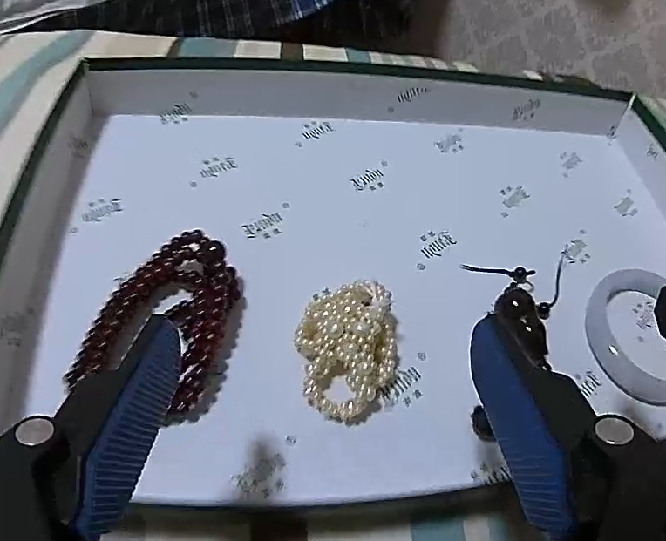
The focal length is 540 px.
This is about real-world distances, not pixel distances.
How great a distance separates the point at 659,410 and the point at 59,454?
0.21 metres

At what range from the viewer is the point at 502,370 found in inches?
4.06

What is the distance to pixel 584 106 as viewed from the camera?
0.947 feet

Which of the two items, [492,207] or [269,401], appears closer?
[269,401]

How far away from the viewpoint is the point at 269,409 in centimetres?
17.7

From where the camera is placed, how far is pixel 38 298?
186mm

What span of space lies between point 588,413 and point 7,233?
0.18m

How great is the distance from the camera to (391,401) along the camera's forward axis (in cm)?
18.5

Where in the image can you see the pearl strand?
(350,362)

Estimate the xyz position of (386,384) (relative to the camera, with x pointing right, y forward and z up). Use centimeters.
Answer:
(1.9, 18.9, -4.1)

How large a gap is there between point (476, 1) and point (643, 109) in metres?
0.68

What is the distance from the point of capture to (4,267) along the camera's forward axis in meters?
0.17

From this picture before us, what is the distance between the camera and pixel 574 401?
0.09m

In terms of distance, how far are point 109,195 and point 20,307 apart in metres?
0.07

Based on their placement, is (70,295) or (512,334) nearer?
(512,334)

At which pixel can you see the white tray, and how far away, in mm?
[327,115], 276 mm

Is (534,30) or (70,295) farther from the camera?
(534,30)

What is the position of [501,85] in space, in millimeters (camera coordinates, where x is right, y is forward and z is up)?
(94, 274, 100)

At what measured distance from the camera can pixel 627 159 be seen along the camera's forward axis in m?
0.29
